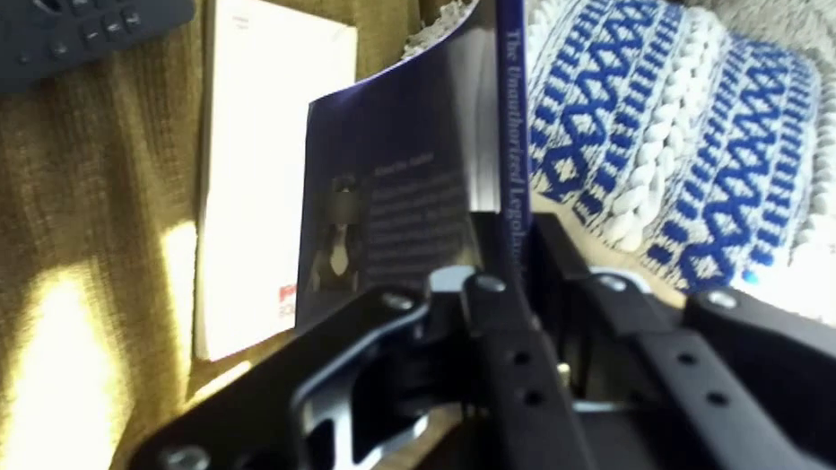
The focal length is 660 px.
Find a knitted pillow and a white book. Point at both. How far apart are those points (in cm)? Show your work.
Knitted pillow: pixel (726, 164), depth ≈ 51.2 cm
White book: pixel (283, 52), depth ≈ 37.4 cm
Gap in the image plane ≈ 32.7 cm
Depth gap = 51.2 - 37.4 = 13.8 cm
Straight-line distance = sqrt(gap in the image plane^2 + depth gap^2) = sqrt(32.7^2 + 13.8^2) = 35.5 cm
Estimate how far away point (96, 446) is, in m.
0.29
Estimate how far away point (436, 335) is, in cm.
12.0
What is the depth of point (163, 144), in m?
0.31
